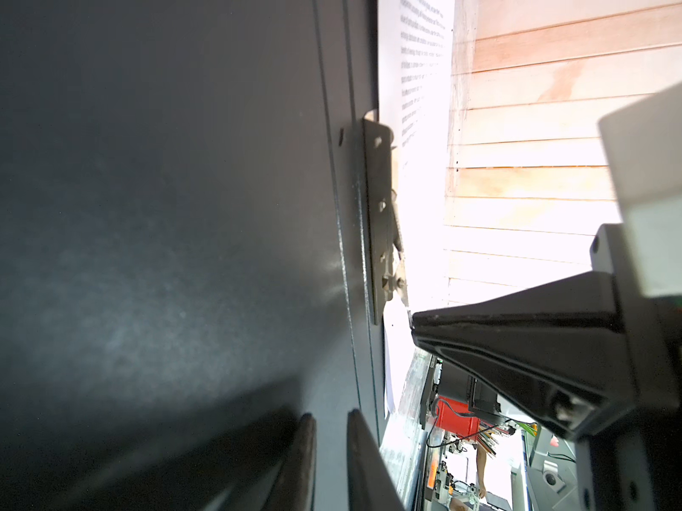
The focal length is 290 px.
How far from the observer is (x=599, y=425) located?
0.338 feet

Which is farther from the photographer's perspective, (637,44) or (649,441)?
(637,44)

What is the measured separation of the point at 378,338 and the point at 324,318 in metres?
0.071

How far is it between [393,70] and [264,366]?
0.404 ft

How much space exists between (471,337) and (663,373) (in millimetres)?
55

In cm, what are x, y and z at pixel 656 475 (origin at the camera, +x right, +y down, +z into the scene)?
(9.7, 6.3, 9.0)

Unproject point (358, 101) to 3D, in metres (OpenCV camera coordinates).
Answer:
(0.006, -0.050, 0.101)

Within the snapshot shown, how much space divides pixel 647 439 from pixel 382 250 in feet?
0.334

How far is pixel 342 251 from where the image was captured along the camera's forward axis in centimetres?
10.7

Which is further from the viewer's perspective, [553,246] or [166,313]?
[553,246]

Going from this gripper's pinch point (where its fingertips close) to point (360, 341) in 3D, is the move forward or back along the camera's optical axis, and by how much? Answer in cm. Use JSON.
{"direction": "forward", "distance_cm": 4.4}

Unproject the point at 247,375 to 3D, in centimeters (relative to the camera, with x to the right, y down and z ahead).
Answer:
(-2.2, 2.7, 6.7)

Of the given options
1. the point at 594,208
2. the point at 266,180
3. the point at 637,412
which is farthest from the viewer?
the point at 594,208

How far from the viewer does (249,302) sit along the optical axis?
0.065 m

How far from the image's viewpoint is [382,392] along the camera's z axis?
0.609ft

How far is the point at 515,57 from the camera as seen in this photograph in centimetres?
60.6

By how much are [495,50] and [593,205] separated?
1.225 feet

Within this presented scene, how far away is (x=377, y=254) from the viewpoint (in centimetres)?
12.7

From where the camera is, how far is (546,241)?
2.294 feet

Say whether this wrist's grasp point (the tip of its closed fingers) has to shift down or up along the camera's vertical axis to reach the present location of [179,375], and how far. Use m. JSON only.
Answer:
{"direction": "up", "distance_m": 0.033}

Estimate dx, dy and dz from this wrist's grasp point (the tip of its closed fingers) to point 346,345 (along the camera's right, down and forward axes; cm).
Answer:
(0.6, -1.7, 2.8)

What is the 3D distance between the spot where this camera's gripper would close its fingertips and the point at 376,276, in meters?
0.062

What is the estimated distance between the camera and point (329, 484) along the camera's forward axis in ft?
0.383

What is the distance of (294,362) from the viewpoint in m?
0.085

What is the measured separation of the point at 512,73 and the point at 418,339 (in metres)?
0.693

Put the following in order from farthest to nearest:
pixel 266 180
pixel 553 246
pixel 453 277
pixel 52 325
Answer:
pixel 453 277 > pixel 553 246 > pixel 266 180 > pixel 52 325

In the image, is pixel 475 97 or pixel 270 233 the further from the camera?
pixel 475 97
